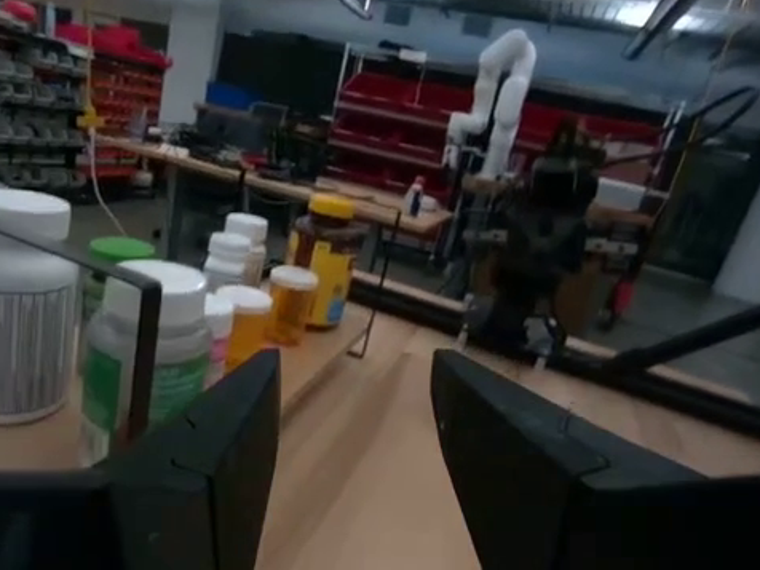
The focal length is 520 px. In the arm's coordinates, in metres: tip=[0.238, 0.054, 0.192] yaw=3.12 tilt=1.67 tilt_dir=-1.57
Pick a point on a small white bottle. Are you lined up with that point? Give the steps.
Small white bottle: pixel (227, 243)
Where the gripper would land if lowered vertically: below the picture
Gap right in the picture ≈ -0.086 m
Gap up in the picture ≈ 0.385 m
Picture right, in the arm's axes = (cos(yaw), sin(yaw)) = (cos(3.12), sin(3.12)) = (-1.000, 0.022)
Picture up, in the arm's axes = (-sin(yaw), cos(yaw)) = (-0.022, -1.000)
Move = gap right × picture right + gap up × picture up = -0.086 × (-1.000, 0.022) + 0.385 × (-0.022, -1.000) = (0.078, -0.387) m
Target = tip + move = (0.238, 0.054) + (0.078, -0.387) = (0.316, -0.333) m
Length of the move = √(0.078² + (-0.387)²) = 0.395 m
Lined up (within 0.02 m)? 0.395 ≥ 0.02, so no
